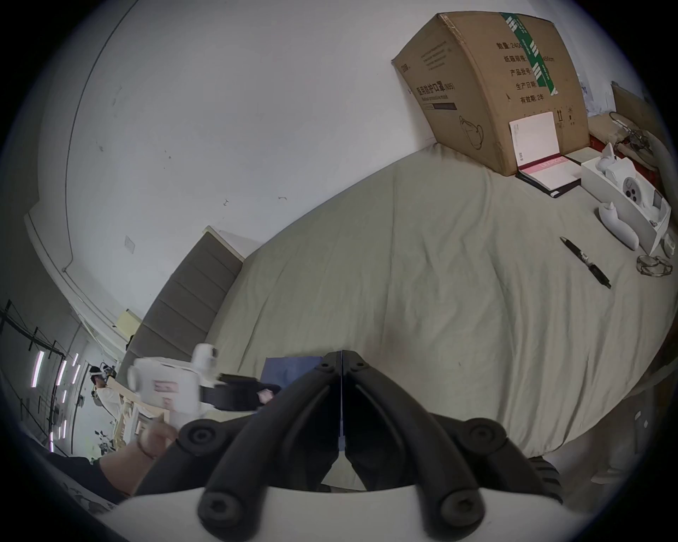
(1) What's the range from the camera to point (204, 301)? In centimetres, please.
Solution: 101.2 cm
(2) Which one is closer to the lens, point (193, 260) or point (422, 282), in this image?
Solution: point (422, 282)
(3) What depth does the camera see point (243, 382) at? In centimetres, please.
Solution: 23.3 cm
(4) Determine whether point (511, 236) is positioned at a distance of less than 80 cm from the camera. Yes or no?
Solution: yes
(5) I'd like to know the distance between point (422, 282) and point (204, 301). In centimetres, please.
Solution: 116.0 cm
